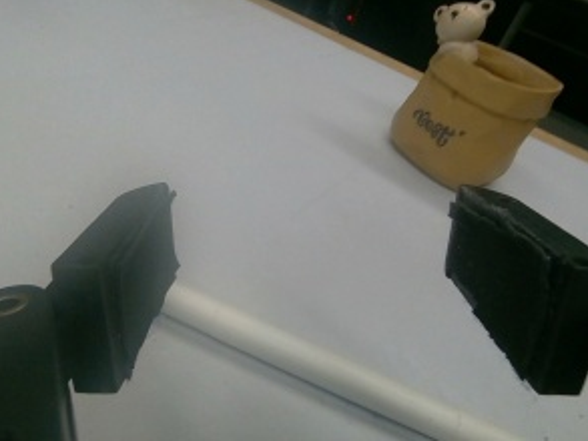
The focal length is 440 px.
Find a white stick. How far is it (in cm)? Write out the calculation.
Pixel: (283, 351)
Endpoints: (330, 392), (345, 359)
Apparent size = √((345 − 330)² + (392 − 359)²) = 36 px
True size ≈ 1.2 cm
Depth = focal length × true size ÷ apparent size = 440 × 1.2 ÷ 36 = 14.7 cm
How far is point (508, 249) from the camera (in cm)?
7.9
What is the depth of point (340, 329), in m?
0.181
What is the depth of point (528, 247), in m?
0.074
